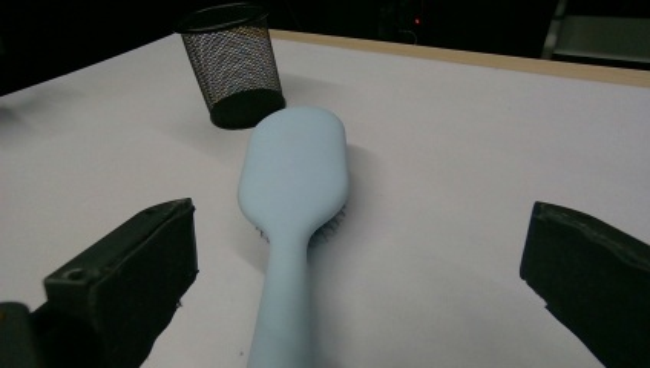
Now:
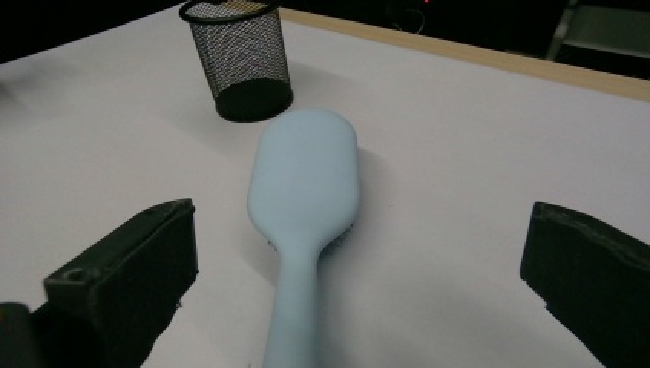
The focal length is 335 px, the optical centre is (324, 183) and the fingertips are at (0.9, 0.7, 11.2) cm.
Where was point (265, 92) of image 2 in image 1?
[258, 101]
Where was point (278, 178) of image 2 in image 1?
[267, 169]
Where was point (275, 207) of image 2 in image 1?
[264, 196]
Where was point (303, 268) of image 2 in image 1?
[292, 254]
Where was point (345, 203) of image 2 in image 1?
[334, 189]
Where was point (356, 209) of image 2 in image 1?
[345, 196]
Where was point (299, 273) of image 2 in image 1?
[288, 257]
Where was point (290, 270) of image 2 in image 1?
[279, 257]
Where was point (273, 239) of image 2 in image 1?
[263, 228]
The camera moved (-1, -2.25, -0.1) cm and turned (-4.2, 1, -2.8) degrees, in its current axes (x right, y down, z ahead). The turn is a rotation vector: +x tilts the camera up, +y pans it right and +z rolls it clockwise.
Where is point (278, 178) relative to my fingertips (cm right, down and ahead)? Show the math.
In image 1: (267, 169)
Lens distortion: small
With the camera's turn undone = (267, 169) rotated by (4.2, -1, 2.8) degrees = (262, 141)
Disparity in y = 141 - 178 = -37 px
Pixels from centre = 141 - 183 = -42 px
Depth = (focal length · move down - pixels from centre · move ahead) / disparity = (335 · (-2.25) - (-42) · (-0.1)) / (-37) = (-753.75 - 4.2) / (-37) = -757.95 / (-37) = 20.5 cm
Right of the camera = (x - centre x) · depth / focal length = (278 - 324) · 20.5 / 335 = -2.8 cm
Down from the camera = (y - centre y) · depth / focal length = (178 - 183) · 20.5 / 335 = -0.3 cm
Offset = (right, down, depth) - fingertips = (-2.8, -0.3, 20.5) - (0.9, 0.7, 11.2) = (-3.7, -1.0, 9.3) cm
Would the fingertips close on that exact spot? no
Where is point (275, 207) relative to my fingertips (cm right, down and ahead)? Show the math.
In image 1: (264, 196)
Lens distortion: small
With the camera's turn undone = (264, 196) rotated by (4.2, -1, 2.8) degrees = (258, 168)
Disparity in y = 168 - 207 = -39 px
Pixels from centre = 168 - 183 = -15 px
Depth = (focal length · move down - pixels from centre · move ahead) / disparity = (335 · (-2.25) - (-15) · (-0.1)) / (-39) = (-753.75 - 1.5) / (-39) = -755.25 / (-39) = 19.4 cm
Right of the camera = (x - centre x) · depth / focal length = (275 - 324) · 19.4 / 335 = -2.8 cm
Down from the camera = (y - centre y) · depth / focal length = (207 - 183) · 19.4 / 335 = 1.4 cm
Offset = (right, down, depth) - fingertips = (-2.8, 1.4, 19.4) - (0.9, 0.7, 11.2) = (-3.7, 0.7, 8.2) cm
Would the fingertips close on that exact spot? no
